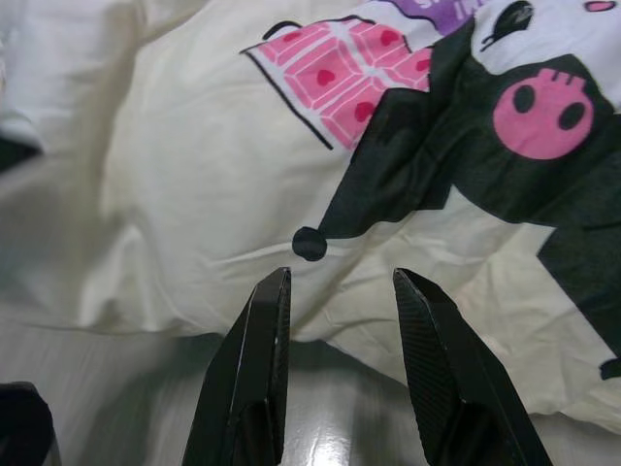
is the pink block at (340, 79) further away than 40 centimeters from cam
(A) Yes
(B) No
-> (B) No
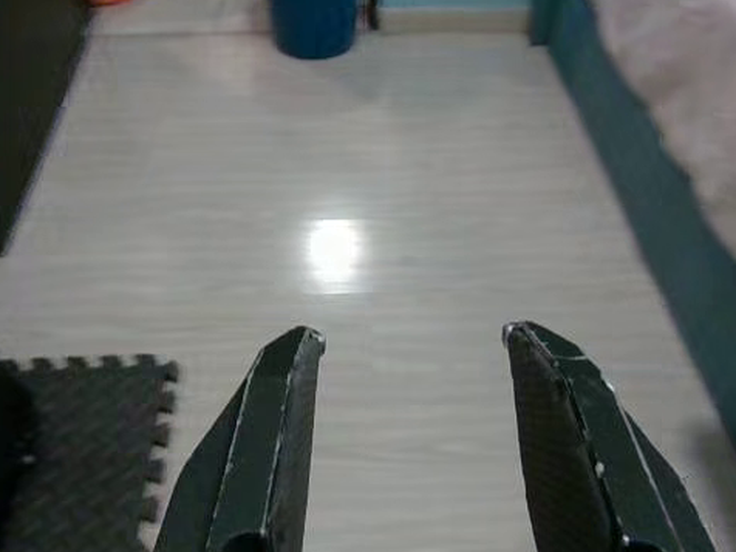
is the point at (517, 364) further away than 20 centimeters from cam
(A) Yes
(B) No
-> (B) No
